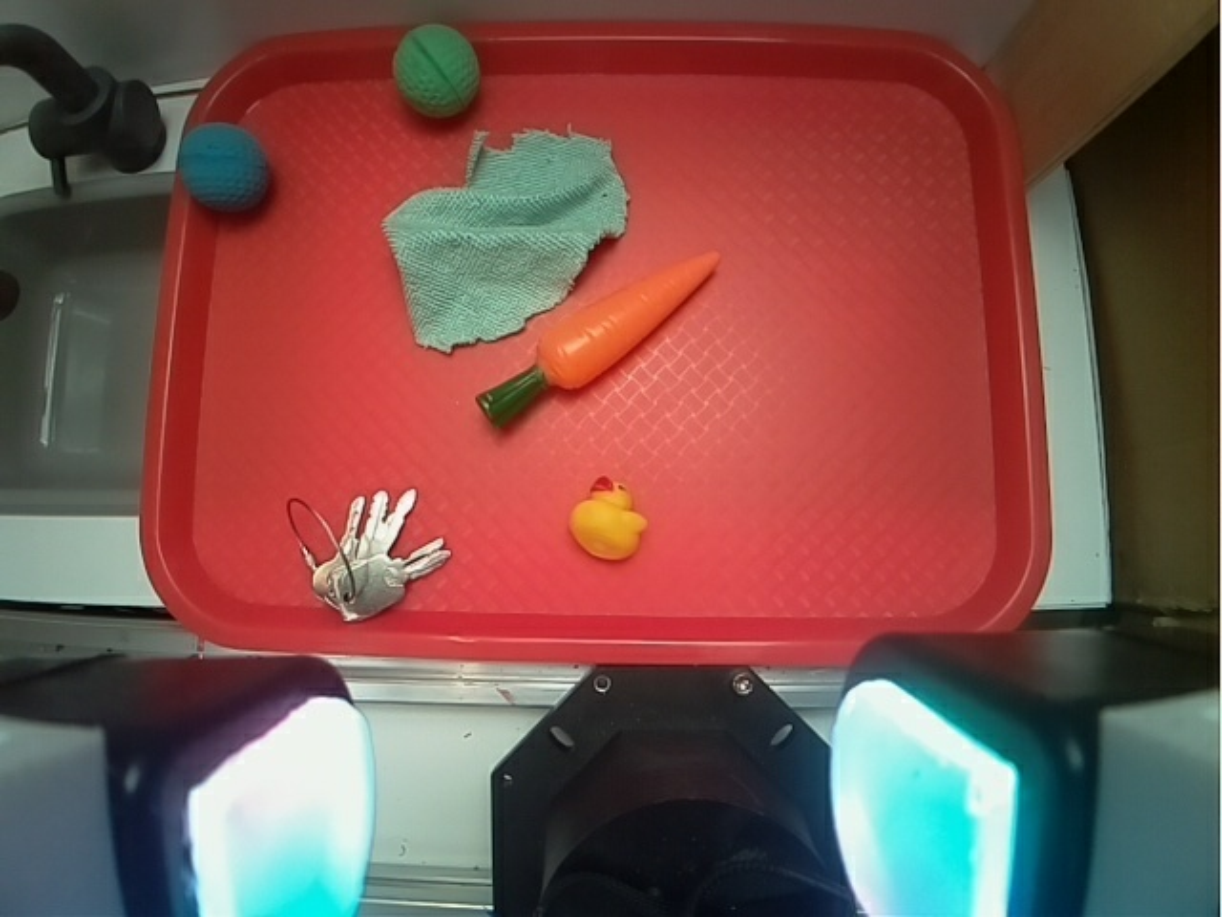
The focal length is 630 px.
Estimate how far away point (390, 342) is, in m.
0.302
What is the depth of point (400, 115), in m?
0.312
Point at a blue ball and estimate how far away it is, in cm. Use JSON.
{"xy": [222, 167], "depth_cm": 28.5}
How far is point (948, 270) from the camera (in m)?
0.293
